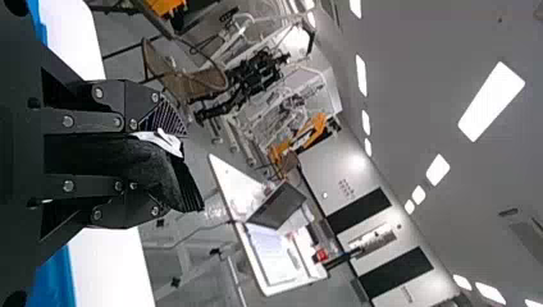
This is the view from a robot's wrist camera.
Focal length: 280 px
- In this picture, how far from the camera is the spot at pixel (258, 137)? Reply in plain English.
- Close to 561 cm.
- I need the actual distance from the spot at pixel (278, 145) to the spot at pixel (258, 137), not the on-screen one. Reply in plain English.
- About 115 cm apart.
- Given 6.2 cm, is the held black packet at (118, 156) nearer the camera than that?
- no
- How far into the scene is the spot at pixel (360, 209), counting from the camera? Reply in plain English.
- About 818 cm.
